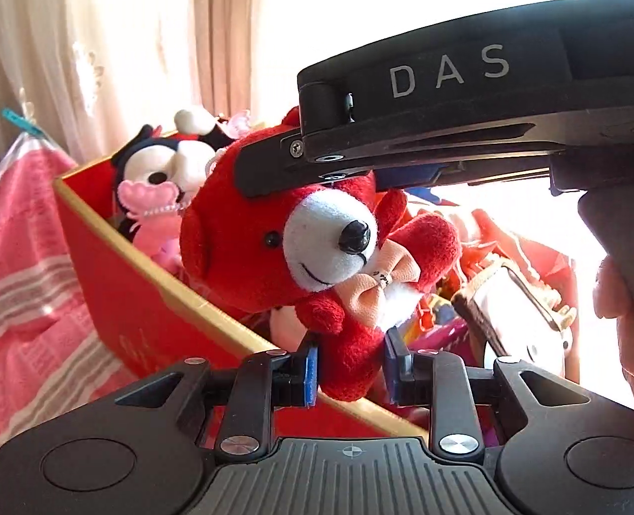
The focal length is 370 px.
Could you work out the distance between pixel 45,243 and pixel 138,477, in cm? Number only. 55.6
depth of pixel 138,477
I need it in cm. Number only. 5.0
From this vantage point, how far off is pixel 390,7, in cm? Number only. 55.6
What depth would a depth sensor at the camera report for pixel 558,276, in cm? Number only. 31.0
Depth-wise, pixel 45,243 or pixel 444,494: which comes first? pixel 444,494
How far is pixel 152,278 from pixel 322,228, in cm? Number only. 17.0
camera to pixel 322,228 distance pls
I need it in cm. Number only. 11.6
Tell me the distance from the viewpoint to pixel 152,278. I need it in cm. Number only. 23.9
